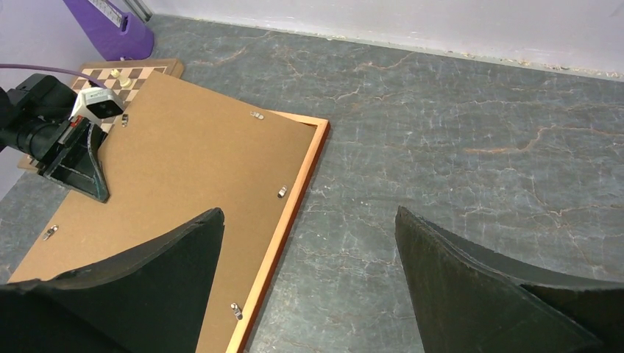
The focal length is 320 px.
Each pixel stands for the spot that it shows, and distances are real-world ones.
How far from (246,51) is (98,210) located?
0.412 metres

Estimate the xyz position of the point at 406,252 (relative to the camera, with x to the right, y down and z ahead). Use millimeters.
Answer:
(40, 31, 132)

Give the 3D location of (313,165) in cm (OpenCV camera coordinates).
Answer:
(0.4, -2.0, 49.2)

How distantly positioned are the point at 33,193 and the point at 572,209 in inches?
36.36

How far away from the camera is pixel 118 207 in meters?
0.453

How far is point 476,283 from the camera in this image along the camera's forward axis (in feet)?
0.250

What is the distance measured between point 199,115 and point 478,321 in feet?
1.659

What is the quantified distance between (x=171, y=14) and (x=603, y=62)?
2.892ft

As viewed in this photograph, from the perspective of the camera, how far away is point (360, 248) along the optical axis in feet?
1.399

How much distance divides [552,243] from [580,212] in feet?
0.177

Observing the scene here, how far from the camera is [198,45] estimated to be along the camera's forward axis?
2.341 feet

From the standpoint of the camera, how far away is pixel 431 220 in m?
0.419

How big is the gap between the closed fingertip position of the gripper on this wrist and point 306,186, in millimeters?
335

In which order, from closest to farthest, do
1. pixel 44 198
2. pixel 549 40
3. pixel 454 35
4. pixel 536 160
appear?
1. pixel 536 160
2. pixel 549 40
3. pixel 454 35
4. pixel 44 198

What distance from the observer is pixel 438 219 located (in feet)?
1.366

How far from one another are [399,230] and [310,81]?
48.3cm

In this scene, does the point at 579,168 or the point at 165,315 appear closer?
the point at 165,315

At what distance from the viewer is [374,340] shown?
37.6cm

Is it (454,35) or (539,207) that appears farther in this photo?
(454,35)

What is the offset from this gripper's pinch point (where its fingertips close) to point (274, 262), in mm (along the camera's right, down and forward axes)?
(-48, 101, 291)

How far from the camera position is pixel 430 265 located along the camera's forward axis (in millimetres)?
105

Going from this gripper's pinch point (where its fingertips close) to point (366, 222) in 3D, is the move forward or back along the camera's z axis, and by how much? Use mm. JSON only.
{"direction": "forward", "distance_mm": 291}

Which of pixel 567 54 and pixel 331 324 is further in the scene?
pixel 567 54

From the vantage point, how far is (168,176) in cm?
47.3

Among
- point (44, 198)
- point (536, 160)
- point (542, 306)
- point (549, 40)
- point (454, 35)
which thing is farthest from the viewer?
point (44, 198)

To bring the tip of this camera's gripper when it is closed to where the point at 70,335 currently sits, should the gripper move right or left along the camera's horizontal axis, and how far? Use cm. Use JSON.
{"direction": "left", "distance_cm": 4.3}

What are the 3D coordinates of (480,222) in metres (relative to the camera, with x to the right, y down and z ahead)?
(0.216, 0.057, 0.402)
